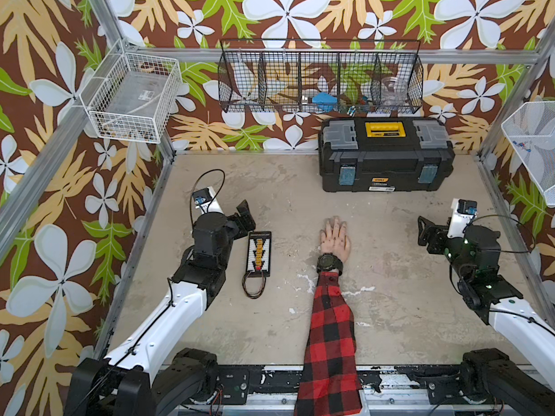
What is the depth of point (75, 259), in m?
0.754
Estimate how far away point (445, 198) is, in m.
1.104
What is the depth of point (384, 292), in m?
0.902
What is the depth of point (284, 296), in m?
0.898
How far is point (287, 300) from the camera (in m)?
0.895
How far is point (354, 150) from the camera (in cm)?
99.0
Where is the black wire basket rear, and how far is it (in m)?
(288, 75), 1.005 m
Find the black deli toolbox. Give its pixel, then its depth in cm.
(356, 154), 98.7 cm
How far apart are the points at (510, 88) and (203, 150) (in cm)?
109.3
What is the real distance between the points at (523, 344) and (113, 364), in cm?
60.6
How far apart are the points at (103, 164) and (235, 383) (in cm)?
64.7
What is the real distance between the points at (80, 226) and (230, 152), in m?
0.587
